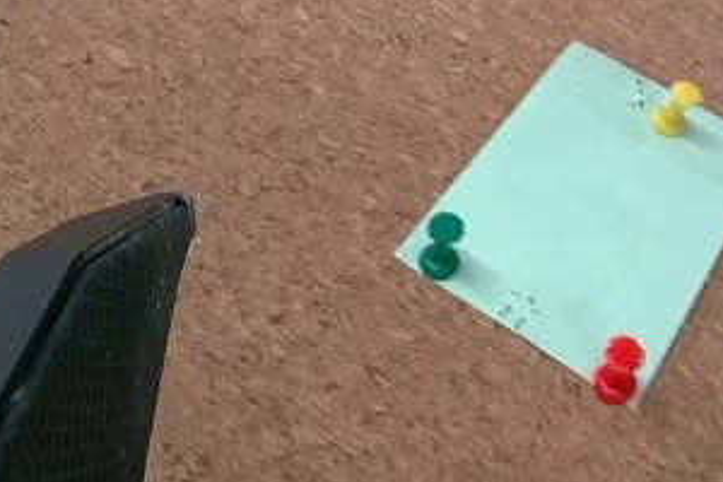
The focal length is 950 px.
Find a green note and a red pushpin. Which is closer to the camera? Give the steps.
Green note: at (591, 218), depth ≈ 18.5 cm
Red pushpin: at (618, 377), depth ≈ 15.9 cm
Compare the depths: 15.9 < 18.5
Answer: red pushpin
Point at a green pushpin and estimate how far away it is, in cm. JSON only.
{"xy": [439, 247], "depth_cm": 17.1}
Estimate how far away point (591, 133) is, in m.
0.20
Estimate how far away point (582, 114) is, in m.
0.20
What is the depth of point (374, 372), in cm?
15.8
